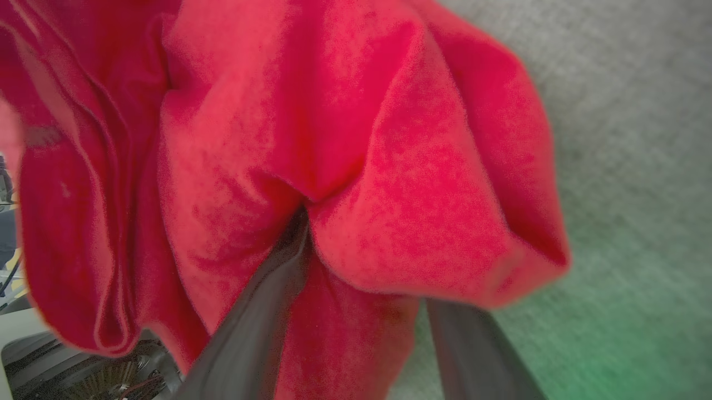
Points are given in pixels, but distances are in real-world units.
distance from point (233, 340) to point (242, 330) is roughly 0.3 cm
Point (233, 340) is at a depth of 6.0 cm.
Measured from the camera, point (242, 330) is 6.2 cm away.
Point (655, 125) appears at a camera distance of 5.4 cm.
